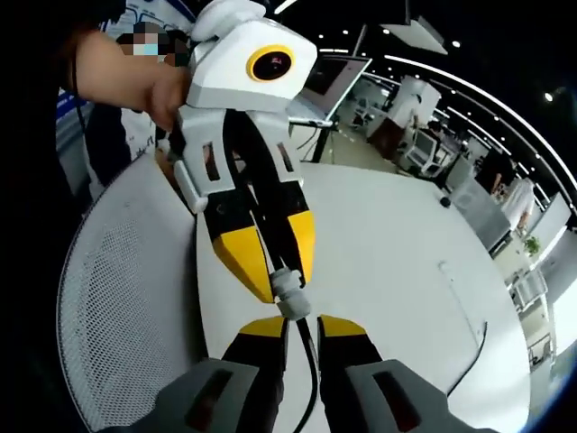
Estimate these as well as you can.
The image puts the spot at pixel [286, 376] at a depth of 19.3 cm.
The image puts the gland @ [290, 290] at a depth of 11.0 cm.
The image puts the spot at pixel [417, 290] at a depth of 34.5 cm.
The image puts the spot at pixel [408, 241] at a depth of 45.6 cm.
